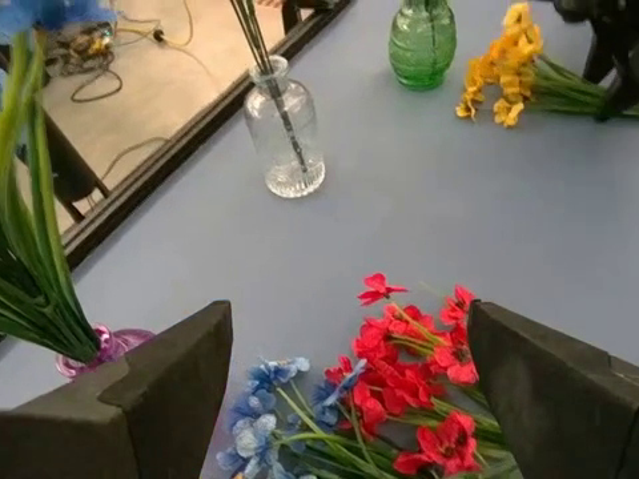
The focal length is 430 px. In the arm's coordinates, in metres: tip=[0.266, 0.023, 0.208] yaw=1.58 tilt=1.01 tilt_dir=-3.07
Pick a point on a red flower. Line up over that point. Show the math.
Red flower: at (378, 292)
Spot straight below the gripper: (365, 464)
Gap right in the image ≈ 0.018 m
Gap up in the image ≈ 0.107 m
Image right, in the arm's axes = (cos(yaw), sin(yaw)) = (cos(1.58), sin(1.58)) = (-0.009, 1.000)
Image up, in the arm's axes = (-sin(yaw), cos(yaw)) = (-1.000, -0.009)
Move = gap right × image right + gap up × image up = 0.018 × (-0.009, 1.000) + 0.107 × (-1.000, -0.009) = (-0.107, 0.017) m
Target = tip + move = (0.266, 0.023) + (-0.107, 0.017) = (0.159, 0.040) m
Distance to move = √((-0.107)² + 0.017²) = 0.108 m
Lined up before the move (within 0.02 m)? 0.108 ≥ 0.02, so no
